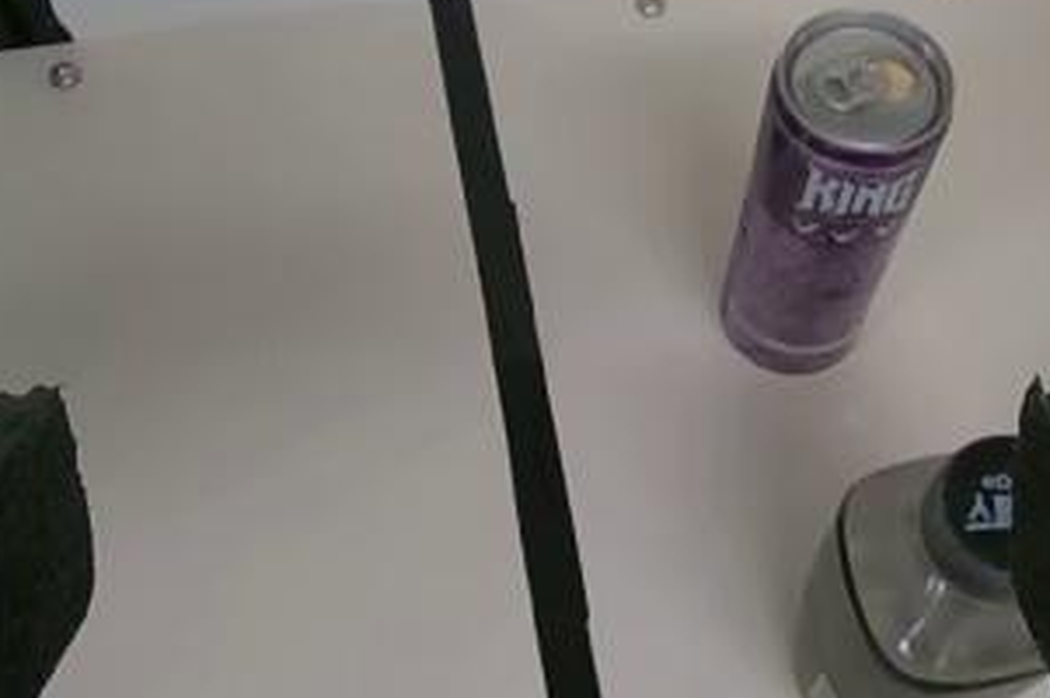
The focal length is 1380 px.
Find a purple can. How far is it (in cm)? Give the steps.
Location: (859, 109)
Endpoints: (756, 167), (905, 217)
Span in the image = sqrt((905 - 756)^2 + (217 - 167)^2) = 157 px
True span: about 5.0 cm
Distance = focal length * true span / span in the image = 1380 * 5.0 / 157 = 43.9 cm
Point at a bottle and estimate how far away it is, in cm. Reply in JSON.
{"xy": [912, 650], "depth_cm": 36.6}
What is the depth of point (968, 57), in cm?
61.6
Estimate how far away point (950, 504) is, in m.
0.342
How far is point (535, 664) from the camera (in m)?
0.481
